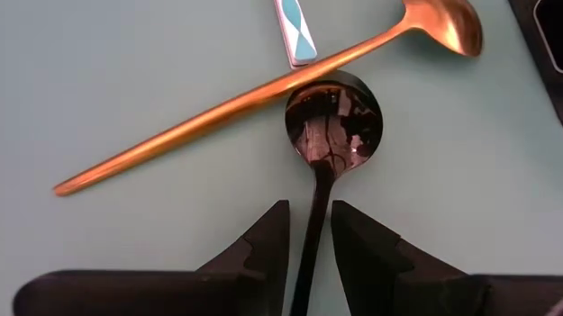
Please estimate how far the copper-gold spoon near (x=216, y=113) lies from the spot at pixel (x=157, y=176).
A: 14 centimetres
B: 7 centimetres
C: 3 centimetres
C
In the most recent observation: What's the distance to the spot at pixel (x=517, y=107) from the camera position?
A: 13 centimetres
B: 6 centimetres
A
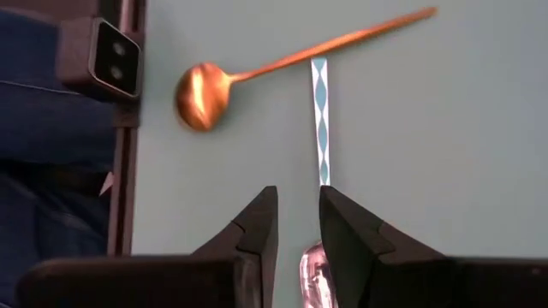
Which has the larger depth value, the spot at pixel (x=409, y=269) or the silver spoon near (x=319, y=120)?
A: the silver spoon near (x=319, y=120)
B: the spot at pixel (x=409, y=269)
A
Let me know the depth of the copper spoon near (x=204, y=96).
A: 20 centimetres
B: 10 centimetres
A
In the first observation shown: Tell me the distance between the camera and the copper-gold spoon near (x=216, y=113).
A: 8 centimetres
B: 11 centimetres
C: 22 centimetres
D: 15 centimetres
B
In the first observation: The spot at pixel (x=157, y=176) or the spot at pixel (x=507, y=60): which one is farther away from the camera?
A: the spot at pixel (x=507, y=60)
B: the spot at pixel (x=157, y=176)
A
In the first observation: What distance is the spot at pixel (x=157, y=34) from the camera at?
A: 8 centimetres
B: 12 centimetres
B
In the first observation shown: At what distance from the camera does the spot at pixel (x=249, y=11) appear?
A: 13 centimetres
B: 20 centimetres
A
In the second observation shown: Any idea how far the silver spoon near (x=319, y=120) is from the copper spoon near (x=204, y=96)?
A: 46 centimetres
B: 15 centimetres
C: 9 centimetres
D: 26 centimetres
C
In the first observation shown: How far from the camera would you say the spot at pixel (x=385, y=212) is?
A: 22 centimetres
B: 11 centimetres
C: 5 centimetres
B
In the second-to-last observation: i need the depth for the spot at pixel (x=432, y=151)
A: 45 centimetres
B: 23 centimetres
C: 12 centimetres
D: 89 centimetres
C
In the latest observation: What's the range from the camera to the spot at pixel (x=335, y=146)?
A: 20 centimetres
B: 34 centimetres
A
